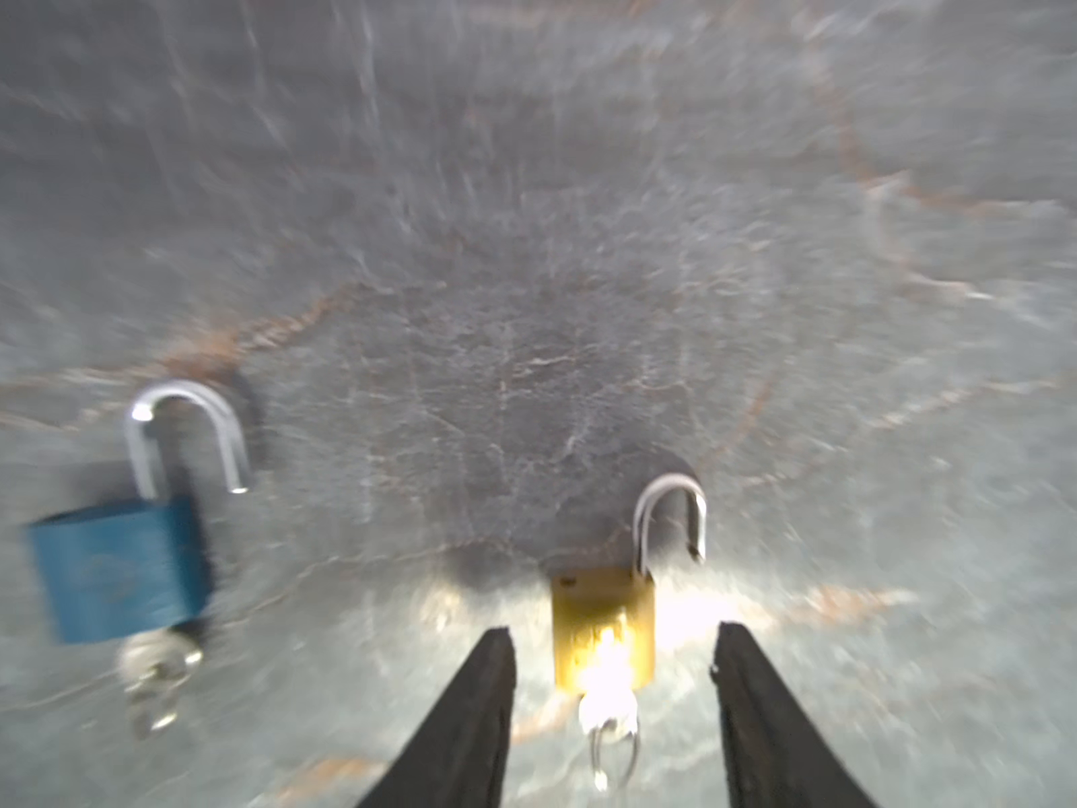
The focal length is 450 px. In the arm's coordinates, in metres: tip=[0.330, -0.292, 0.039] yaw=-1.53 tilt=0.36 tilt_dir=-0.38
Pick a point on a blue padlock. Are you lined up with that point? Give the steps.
Blue padlock: pixel (118, 567)
Where the gripper would land: (595, 629)
Offset right in the image ≈ -0.097 m
Offset up in the image ≈ 0.020 m
Image right, in the arm's axes = (cos(yaw), sin(yaw)) = (cos(-1.53), sin(-1.53)) = (0.041, -0.999)
Image up, in the arm's axes = (-sin(yaw), cos(yaw)) = (0.999, 0.041)
Move = offset right · image right + offset up · image up = -0.097 · (0.041, -0.999) + 0.020 · (0.999, 0.041) = (0.016, 0.098) m
New position = tip + move = (0.330, -0.292) + (0.016, 0.098) = (0.346, -0.194) m
Distance to move = √(0.016² + 0.098²) = 0.099 m
Lined up (within 0.02 m)? 0.099 ≥ 0.02, so no
